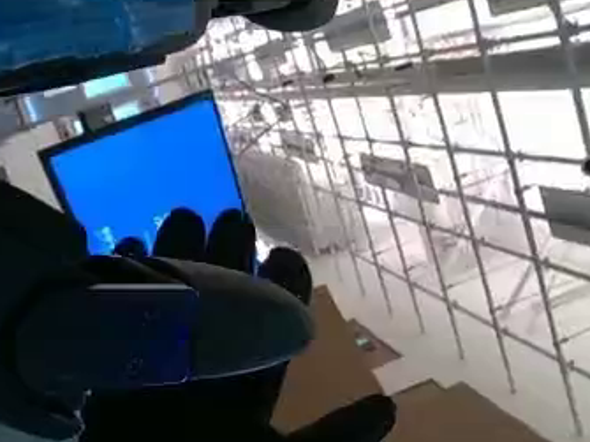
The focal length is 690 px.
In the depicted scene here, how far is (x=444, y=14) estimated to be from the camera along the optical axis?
138.21 inches

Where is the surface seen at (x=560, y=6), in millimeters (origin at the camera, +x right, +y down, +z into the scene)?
(1042, -850, 2806)

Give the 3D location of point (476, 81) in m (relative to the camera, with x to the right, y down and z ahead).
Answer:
(0.867, -0.676, 3.424)

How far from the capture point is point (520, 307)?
151.62 inches

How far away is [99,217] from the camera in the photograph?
4.285 ft

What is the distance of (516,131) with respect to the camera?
3451mm

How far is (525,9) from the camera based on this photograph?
3.007 metres

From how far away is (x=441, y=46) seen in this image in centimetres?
360.0

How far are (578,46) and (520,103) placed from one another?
58.4cm

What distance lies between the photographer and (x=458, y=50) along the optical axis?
350.1 centimetres

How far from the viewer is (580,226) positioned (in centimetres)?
327.0
